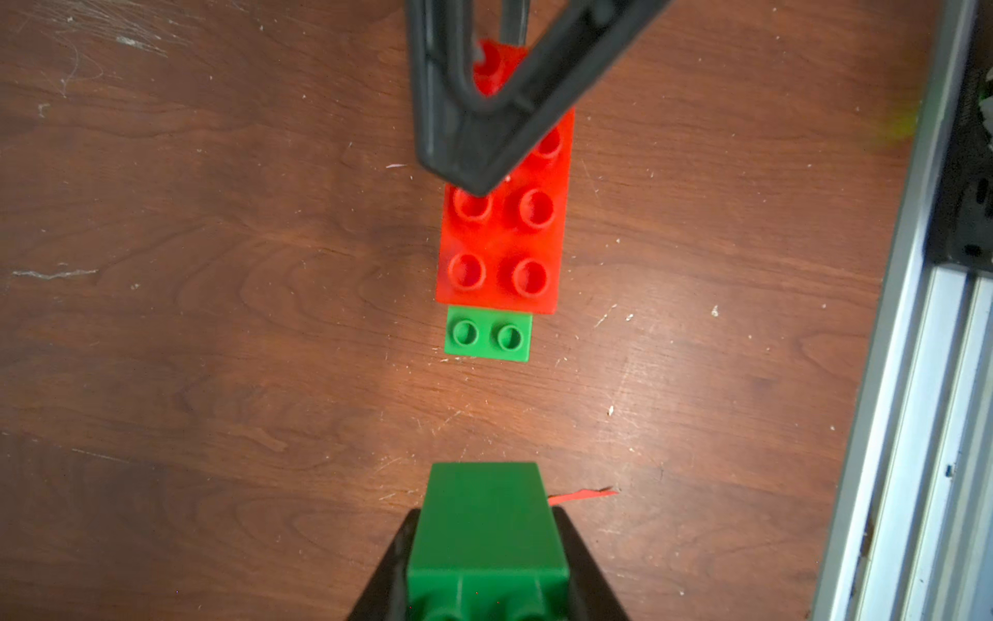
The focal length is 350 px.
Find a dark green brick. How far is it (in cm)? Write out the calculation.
Position in the image: (486, 529)
Opposite edges: (414, 541), (560, 541)
Size in pixels = 560 - 414 = 146 px
Real size ~ 2.9 cm
Distance from the camera = focal length * real size / size in pixels = 350 * 2.9 / 146 = 7.0 cm
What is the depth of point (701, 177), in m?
0.23
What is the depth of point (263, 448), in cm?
22.7
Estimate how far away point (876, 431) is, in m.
0.23
